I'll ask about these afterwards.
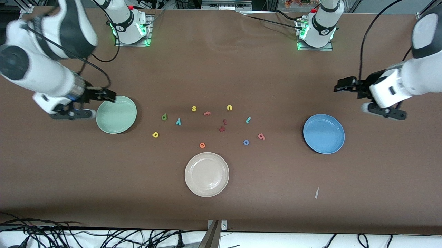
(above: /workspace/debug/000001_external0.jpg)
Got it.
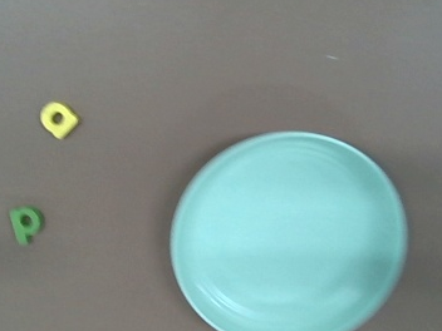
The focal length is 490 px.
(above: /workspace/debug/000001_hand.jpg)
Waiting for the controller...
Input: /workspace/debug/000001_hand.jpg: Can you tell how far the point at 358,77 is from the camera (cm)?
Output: About 40.7 cm
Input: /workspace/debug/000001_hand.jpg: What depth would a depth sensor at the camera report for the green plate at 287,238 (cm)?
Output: About 43.0 cm
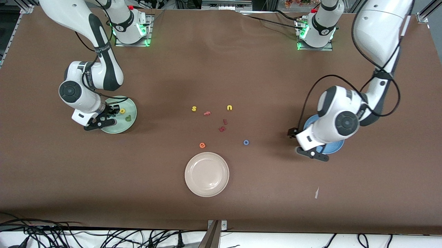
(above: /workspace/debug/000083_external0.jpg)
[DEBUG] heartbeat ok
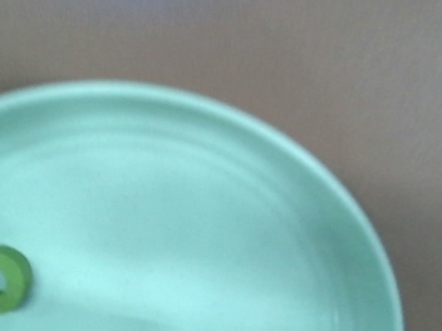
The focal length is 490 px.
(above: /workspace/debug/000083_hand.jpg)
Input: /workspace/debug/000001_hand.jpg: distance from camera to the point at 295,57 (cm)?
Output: About 40.2 cm
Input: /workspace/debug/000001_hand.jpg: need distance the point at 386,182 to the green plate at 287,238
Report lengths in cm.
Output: About 9.6 cm
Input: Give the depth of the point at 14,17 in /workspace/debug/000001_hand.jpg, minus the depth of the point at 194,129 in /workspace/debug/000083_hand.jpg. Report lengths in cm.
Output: 23.3 cm
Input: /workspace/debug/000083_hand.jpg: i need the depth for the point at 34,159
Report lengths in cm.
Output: About 15.8 cm
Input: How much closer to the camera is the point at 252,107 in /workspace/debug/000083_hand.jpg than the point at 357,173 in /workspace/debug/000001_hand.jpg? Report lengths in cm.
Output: 24.0 cm
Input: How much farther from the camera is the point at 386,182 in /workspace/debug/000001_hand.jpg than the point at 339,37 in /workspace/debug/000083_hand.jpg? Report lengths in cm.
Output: 23.2 cm
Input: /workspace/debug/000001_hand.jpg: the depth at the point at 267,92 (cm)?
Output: About 40.7 cm
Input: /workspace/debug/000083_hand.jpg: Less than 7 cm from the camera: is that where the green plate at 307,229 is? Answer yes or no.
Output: No
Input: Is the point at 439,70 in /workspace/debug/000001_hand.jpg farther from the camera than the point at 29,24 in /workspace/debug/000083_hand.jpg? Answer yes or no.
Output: Yes
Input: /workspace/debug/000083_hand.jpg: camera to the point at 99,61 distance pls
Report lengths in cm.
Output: About 16.2 cm
